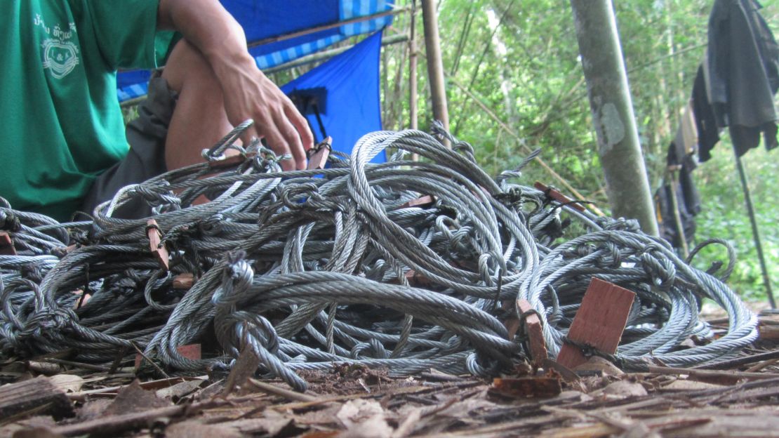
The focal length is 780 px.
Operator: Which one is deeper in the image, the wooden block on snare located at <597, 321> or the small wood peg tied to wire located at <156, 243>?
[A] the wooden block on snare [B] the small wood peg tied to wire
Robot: [B] the small wood peg tied to wire
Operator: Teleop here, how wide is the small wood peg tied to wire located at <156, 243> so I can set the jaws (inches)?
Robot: 0.6 in
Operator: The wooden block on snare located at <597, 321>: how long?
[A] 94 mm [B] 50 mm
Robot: [A] 94 mm
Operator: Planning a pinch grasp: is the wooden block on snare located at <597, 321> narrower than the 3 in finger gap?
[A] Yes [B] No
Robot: [A] Yes
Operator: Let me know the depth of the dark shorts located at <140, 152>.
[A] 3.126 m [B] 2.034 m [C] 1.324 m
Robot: [C] 1.324 m
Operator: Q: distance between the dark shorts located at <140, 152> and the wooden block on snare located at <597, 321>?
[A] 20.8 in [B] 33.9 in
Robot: [B] 33.9 in
